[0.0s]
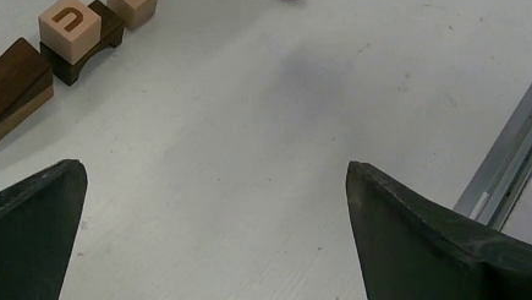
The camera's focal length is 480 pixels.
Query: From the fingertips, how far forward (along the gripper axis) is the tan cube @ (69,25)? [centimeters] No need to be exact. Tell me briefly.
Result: Approx. 17 centimetres.
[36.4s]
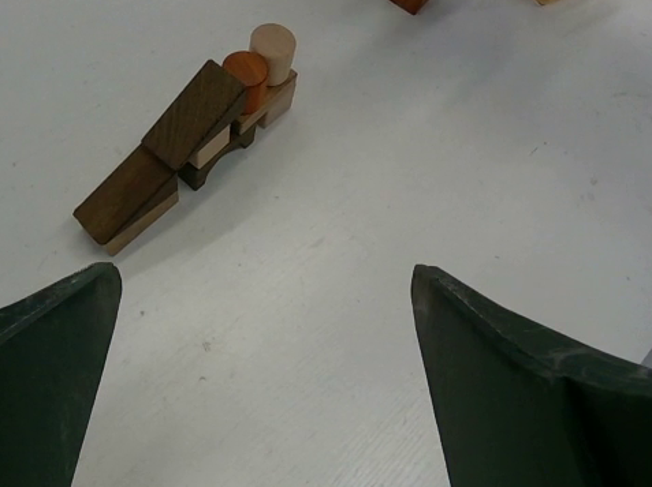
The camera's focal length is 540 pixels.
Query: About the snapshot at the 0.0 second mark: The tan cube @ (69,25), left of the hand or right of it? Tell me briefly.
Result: Left, as far as I can tell.
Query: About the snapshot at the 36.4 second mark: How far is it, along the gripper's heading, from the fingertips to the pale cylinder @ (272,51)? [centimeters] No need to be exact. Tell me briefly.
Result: 22 centimetres forward.
